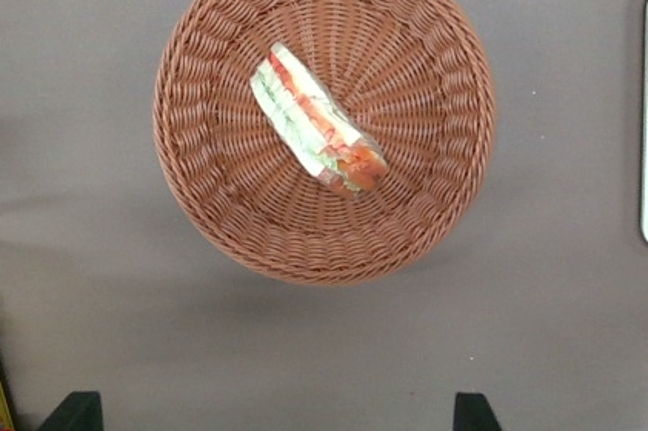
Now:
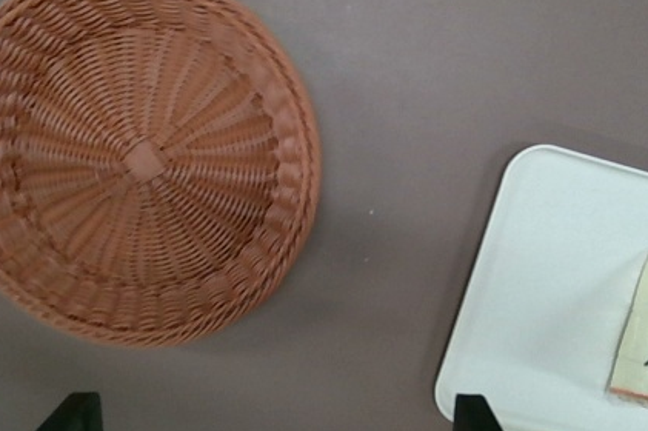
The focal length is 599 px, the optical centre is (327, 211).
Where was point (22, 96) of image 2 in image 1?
[206, 102]
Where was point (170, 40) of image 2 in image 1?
[312, 6]
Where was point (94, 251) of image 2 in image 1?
[308, 212]
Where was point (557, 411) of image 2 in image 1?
out of view
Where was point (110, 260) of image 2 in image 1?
[323, 216]
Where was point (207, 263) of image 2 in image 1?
[406, 189]
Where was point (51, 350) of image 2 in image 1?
[296, 311]
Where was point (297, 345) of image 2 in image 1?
[505, 235]
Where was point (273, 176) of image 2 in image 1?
[440, 90]
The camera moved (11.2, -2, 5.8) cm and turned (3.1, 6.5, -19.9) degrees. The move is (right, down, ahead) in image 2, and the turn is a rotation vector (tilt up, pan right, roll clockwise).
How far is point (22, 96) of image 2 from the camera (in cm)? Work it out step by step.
Match in image 1: (206, 102)
Lens distortion: small
Without the rotation = (206, 102) rotated by (-3.1, -6.5, 19.9) degrees = (176, 85)
Parallax in x = 176 − 22 = 154 px
Pixels from centre = 176 − 327 = -151 px
Depth = (focal length × move right − pixels from centre × move ahead) / parallax = (599 × 11.2 − (-151) × 5.8) / 154 = (6708.8 − (-875.8)) / 154 = 7584.6 / 154 = 49.3 cm
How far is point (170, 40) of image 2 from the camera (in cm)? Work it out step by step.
Match in image 1: (312, 6)
Lens distortion: small
Without the rotation = (312, 6) rotated by (-3.1, -6.5, 19.9) degrees = (310, 36)
Parallax in x = 310 − 170 = 140 px
Pixels from centre = 310 − 327 = -17 px
Depth = (focal length × move right − pixels from centre × move ahead) / parallax = (599 × 11.2 − (-17) × 5.8) / 140 = (6708.8 − (-98.6)) / 140 = 6807.4 / 140 = 48.6 cm
